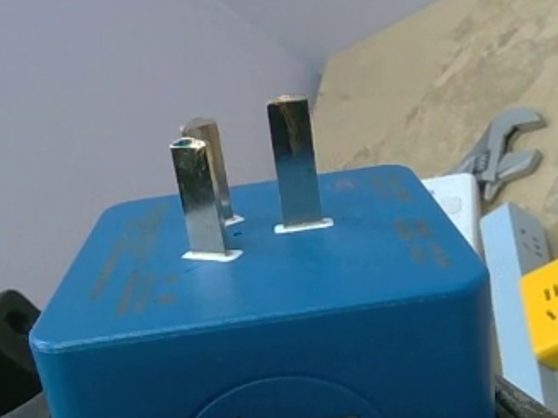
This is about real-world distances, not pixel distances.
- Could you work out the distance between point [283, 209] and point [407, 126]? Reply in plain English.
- Around 635 millimeters, point to point.
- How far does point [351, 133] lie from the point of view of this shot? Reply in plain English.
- 804 millimeters from the camera.
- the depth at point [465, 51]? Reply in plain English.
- Somewhere near 709 millimeters.
